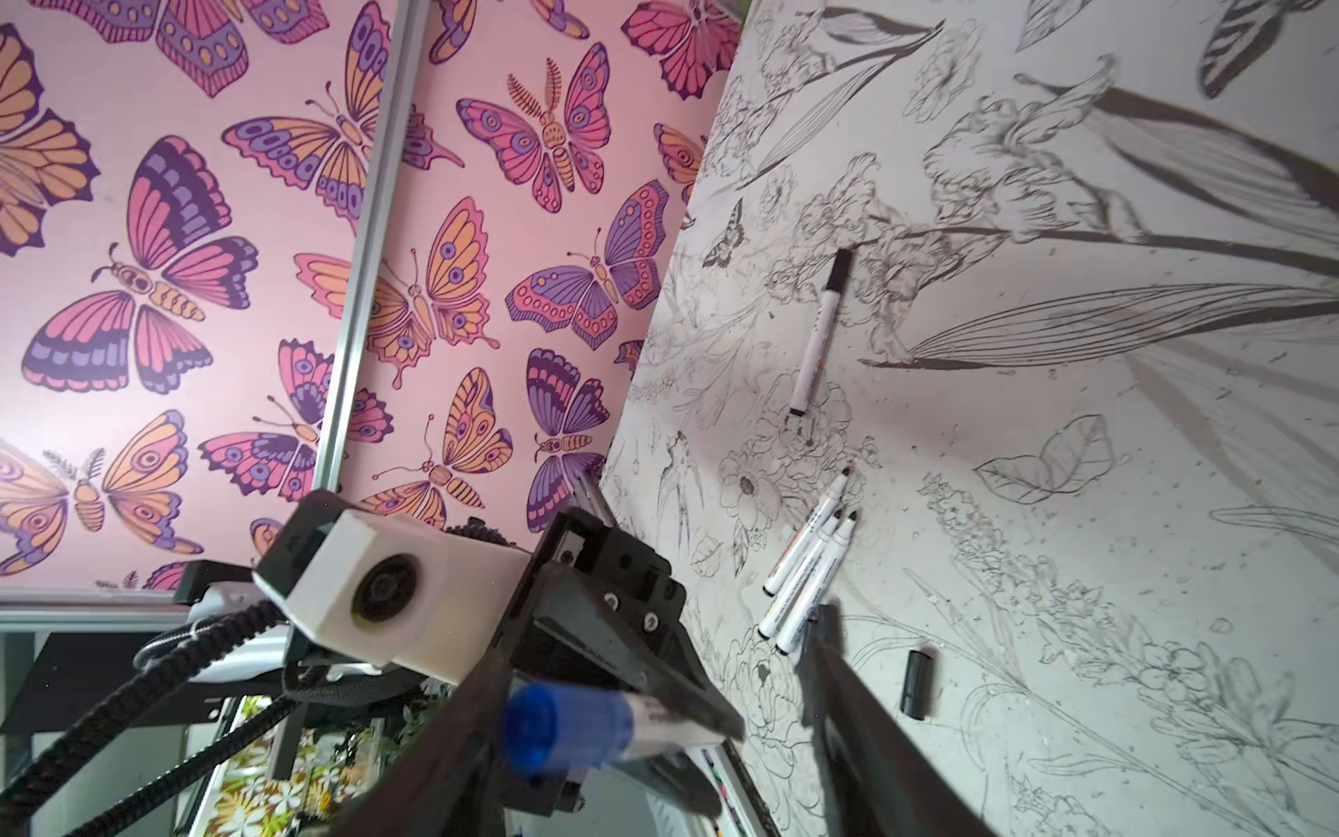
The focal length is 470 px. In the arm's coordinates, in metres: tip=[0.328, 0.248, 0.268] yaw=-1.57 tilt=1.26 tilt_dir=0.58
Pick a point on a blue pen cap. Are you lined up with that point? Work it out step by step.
Blue pen cap: at (551, 716)
Spot straight below the gripper: (1135, 661)
Error right in the picture: about -0.010 m
Error up in the picture: about -0.006 m
Picture right, in the arm's axes = (cos(yaw), sin(yaw)) = (cos(-1.57), sin(-1.57)) = (0.001, -1.000)
Picture up, in the arm's axes = (-sin(yaw), cos(yaw)) = (1.000, 0.001)
Move = error right * picture right + error up * picture up = -0.010 * (0.001, -1.000) + (-0.006) * (1.000, 0.001) = (-0.006, 0.010) m
Target = tip + move = (0.328, 0.248) + (-0.006, 0.010) = (0.322, 0.258) m
Distance to move = sqrt((-0.006)^2 + 0.010^2) = 0.012 m
Lined up (within 0.02 m)? 0.012 < 0.02, so yes
